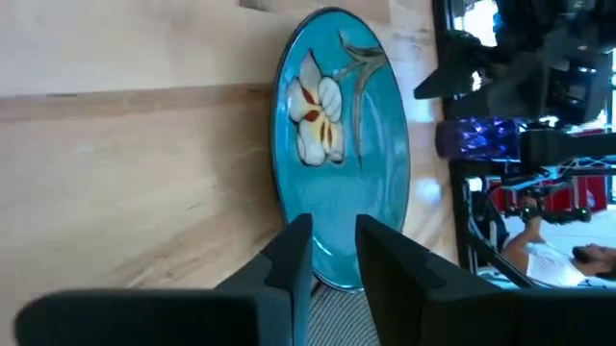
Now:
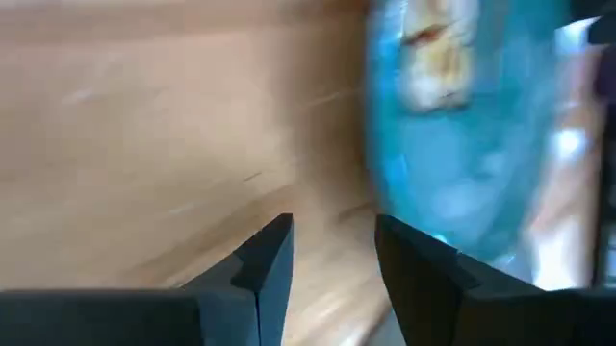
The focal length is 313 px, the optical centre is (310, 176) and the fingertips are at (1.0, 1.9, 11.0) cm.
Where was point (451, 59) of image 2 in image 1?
[325, 131]
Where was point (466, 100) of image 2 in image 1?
[340, 157]
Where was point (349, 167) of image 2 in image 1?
[265, 200]
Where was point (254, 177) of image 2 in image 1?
[194, 207]
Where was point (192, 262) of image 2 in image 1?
[152, 266]
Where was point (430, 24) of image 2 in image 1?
[309, 110]
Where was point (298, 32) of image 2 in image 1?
[226, 110]
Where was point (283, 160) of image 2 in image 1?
[214, 197]
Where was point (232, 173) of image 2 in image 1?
[179, 204]
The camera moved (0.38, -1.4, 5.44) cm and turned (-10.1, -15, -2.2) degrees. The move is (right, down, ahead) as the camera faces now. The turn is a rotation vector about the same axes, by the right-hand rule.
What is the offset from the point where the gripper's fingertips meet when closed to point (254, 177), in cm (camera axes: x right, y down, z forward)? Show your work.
Same point in image 1: (194, 207)
Lens distortion: small
Without the rotation = (194, 207) rotated by (10.1, 15, 2.2) degrees = (281, 148)
Parallax in y = 148 − 177 = -29 px
Pixels from centre = 148 − 176 = -28 px
Depth = (focal length × move down − pixels from centre × move ahead) / parallax = (313 × (-1.4) − (-28) × 5.44) / (-29) = (-438.2 − (-152.32)) / (-29) = -285.88 / (-29) = 9.9 cm
Right of the camera = (x − centre x) × depth / focal length = (254 − 310) × 9.9 / 313 = -1.8 cm
Down from the camera = (y − centre y) × depth / focal length = (177 − 176) × 9.9 / 313 = 0.0 cm
Offset = (right, down, depth) − fingertips = (-1.8, 0.0, 9.9) − (1.0, 1.9, 11.0) = (-2.8, -1.9, -1.1) cm
Would closing now pinch that exact spot? no
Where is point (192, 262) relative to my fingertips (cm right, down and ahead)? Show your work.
Same point in image 1: (152, 266)
Lens distortion: small
Without the rotation = (152, 266) rotated by (10.1, 15, 2.2) degrees = (246, 199)
Parallax in y = 199 − 262 = -63 px
Pixels from centre = 199 − 176 = 23 px
Depth = (focal length × move down − pixels from centre × move ahead) / parallax = (313 × (-1.4) − 23 × 5.44) / (-63) = (-438.2 − 125.12) / (-63) = -563.32 / (-63) = 8.9 cm
Right of the camera = (x − centre x) × depth / focal length = (192 − 310) × 8.9 / 313 = -3.4 cm
Down from the camera = (y − centre y) × depth / focal length = (262 − 176) × 8.9 / 313 = 2.4 cm
Offset = (right, down, depth) − fingertips = (-3.4, 2.4, 8.9) − (1.0, 1.9, 11.0) = (-4.4, 0.5, -2.1) cm
Would closing now pinch that exact spot? maybe
